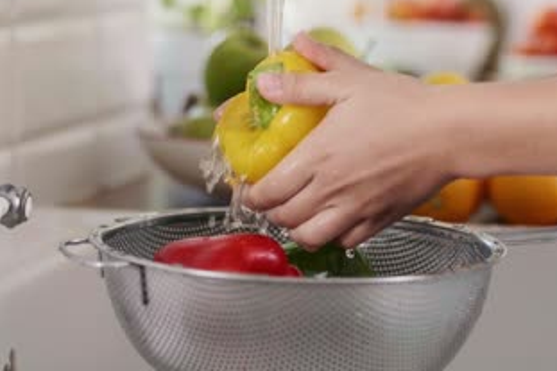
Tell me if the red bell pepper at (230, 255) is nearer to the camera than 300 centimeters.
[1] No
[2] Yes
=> 2
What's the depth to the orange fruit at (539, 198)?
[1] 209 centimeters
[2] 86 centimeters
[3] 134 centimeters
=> 1
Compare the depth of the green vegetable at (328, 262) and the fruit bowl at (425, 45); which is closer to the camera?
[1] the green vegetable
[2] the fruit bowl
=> 1
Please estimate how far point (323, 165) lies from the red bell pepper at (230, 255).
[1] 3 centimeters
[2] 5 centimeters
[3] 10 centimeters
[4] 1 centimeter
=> 3
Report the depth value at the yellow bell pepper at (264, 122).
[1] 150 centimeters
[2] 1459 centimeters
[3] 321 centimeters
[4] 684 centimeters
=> 1
